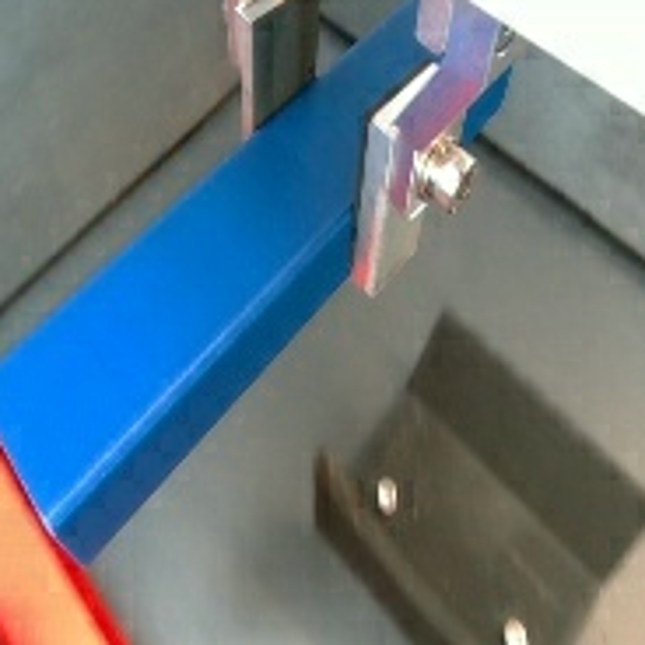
Depth check: is the surface at [106, 26] in front of the surface at [292, 219] from the camera's point of view?
=> No.
What's the distance from my viewpoint to the surface at [257, 408]?
=> 312 mm.
How far back is the surface at [513, 166] relative to the surface at [569, 467], as seen by the camera?
=> 111 mm.
the depth at the surface at [141, 208]?
=> 364 mm.
Are the camera and the surface at [590, 415] separated by more than 700 mm?
=> No.
